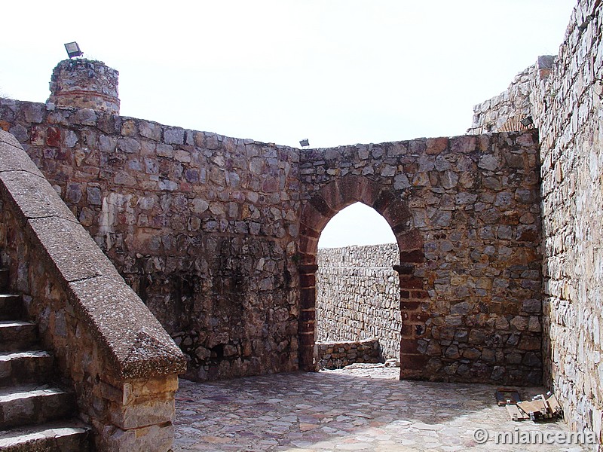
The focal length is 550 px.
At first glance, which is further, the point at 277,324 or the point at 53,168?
the point at 277,324

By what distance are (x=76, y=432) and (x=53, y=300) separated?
0.91m

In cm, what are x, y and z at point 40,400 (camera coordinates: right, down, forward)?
(-155, 104, 328)

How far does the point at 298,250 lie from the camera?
831 cm

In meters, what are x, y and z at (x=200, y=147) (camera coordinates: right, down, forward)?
(-1.36, -1.07, 7.49)

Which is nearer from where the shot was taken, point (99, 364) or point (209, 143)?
point (99, 364)

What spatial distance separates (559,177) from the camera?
5793mm

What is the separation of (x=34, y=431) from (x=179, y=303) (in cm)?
401

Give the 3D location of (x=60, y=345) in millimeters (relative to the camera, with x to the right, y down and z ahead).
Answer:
(-1552, 770, 3564)

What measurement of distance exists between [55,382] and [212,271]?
3.91 m

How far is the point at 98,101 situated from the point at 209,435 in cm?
758

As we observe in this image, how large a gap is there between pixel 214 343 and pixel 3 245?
358cm

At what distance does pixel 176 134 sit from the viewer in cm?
729

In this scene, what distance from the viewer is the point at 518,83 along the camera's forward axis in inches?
316

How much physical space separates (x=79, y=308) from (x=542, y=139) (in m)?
5.88

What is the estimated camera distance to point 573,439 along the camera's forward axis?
4.70 meters

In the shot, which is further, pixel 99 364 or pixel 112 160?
pixel 112 160

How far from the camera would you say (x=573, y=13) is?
4766 mm

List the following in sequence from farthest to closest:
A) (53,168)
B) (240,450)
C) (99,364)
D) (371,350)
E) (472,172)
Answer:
(371,350) > (472,172) > (53,168) > (240,450) > (99,364)

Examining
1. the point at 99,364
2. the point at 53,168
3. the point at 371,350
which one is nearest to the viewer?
the point at 99,364

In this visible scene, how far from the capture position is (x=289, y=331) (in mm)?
8125

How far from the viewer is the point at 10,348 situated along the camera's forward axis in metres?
3.66

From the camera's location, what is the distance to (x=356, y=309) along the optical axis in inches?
576
